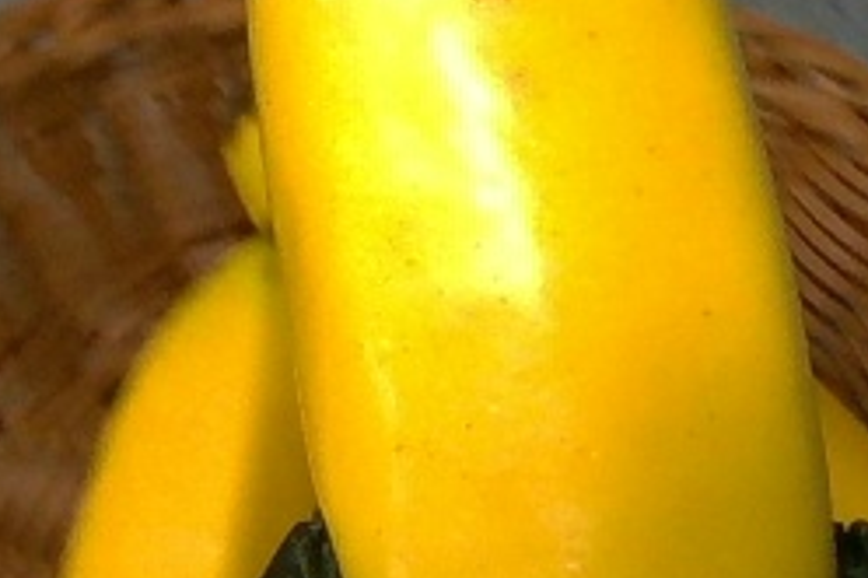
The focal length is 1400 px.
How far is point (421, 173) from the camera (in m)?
0.087
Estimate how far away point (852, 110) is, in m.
0.242
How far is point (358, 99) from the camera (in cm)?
8.9
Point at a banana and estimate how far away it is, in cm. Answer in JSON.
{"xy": [554, 387], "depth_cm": 8.2}
